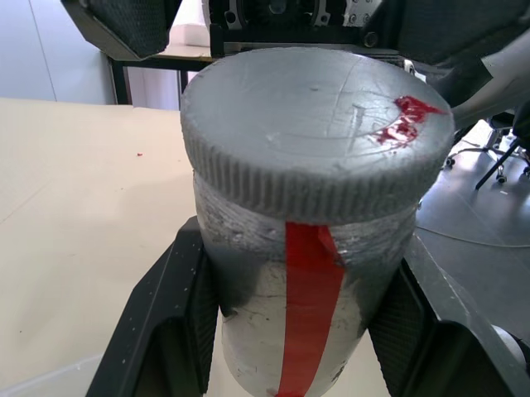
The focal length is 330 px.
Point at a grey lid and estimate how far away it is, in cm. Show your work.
Pixel: (287, 126)
Opposite edges: (182, 118), (447, 153)
Size in pixels = sqrt((447 - 182)**2 + (153 - 118)**2) = 267 px
Actual size ~ 4.7 cm
Depth = focal length * actual size / size in pixels = 330 * 4.7 / 267 = 5.8 cm
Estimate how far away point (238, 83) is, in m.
0.064
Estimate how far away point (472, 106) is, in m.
0.261
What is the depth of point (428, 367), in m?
0.061
